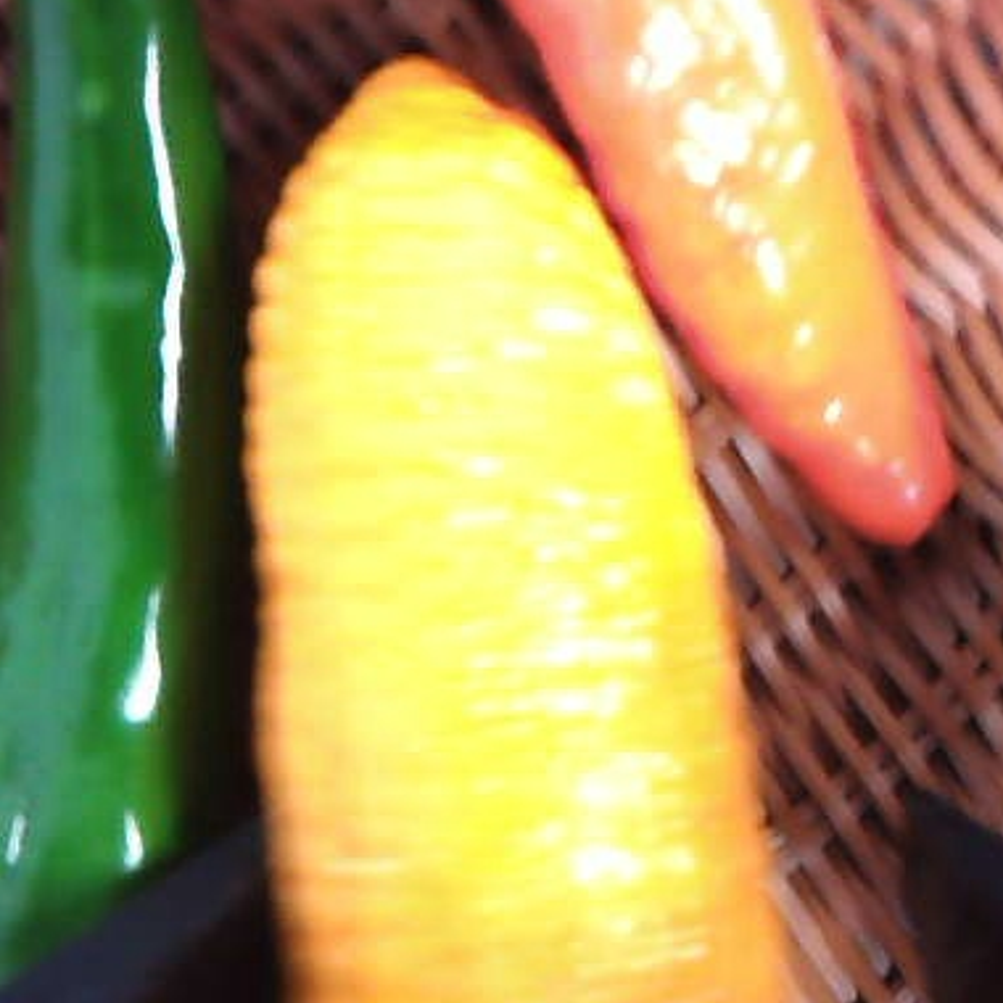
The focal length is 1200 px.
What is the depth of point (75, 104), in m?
0.119
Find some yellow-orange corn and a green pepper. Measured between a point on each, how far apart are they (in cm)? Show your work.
Yellow-orange corn: at (497, 703), depth ≈ 9.9 cm
Green pepper: at (75, 492), depth ≈ 11.9 cm
Difference across the image ≈ 4.7 cm
Depth difference = 11.9 - 9.9 = 2.0 cm
Total distance = sqrt(difference across the image^2 + depth difference^2) = sqrt(4.7^2 + 2.0^2) = 5.1 cm
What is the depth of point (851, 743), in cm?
14.4
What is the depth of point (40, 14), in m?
0.119
